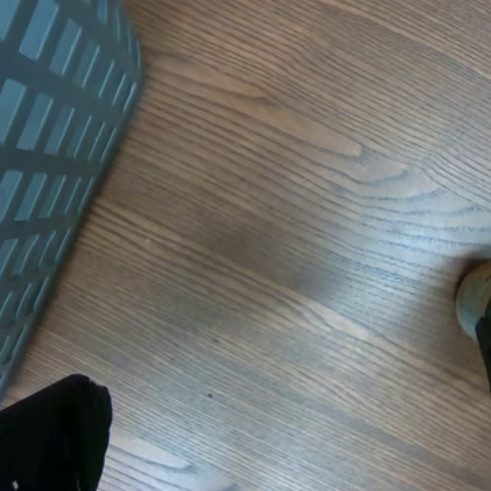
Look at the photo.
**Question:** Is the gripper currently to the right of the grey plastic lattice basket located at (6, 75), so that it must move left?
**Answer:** yes

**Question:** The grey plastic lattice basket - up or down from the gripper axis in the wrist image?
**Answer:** up

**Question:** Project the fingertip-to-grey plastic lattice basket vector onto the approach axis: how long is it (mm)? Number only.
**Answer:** 106

